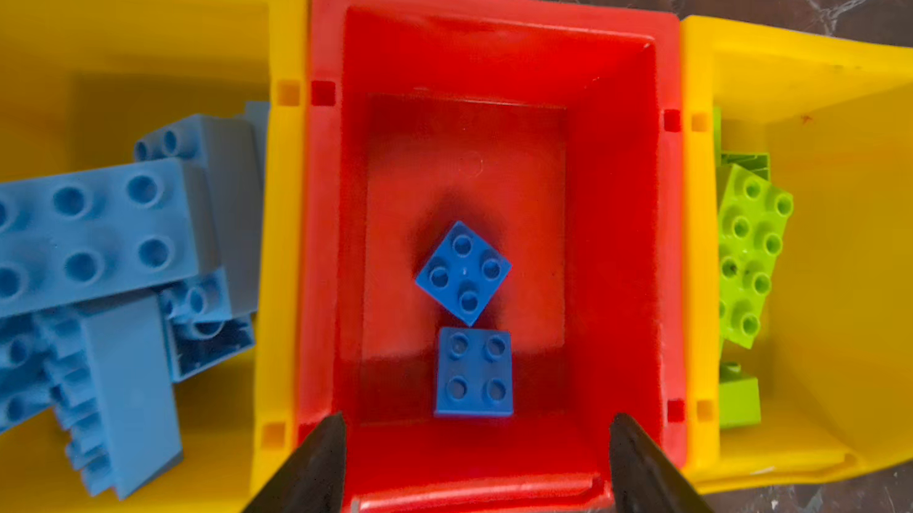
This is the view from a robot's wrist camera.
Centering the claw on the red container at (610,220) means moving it 56 mm to the right and 7 mm up.
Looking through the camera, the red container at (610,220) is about 168 mm away.
